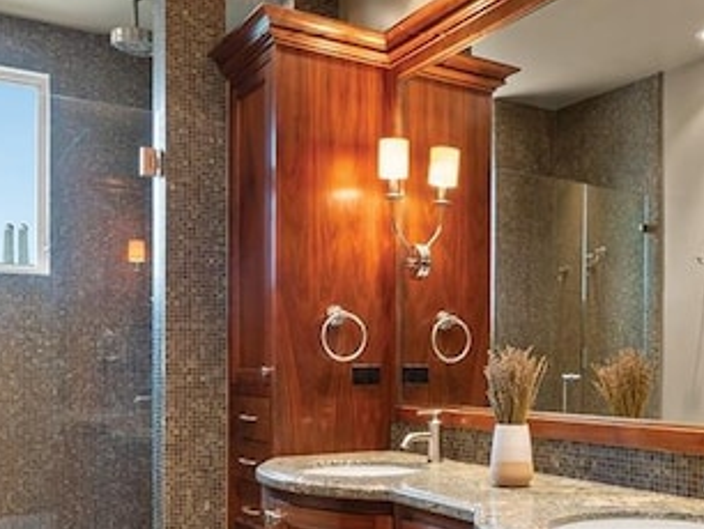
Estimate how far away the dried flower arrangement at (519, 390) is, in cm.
232.4
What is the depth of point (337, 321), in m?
3.119
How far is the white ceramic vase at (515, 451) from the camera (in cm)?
227.6
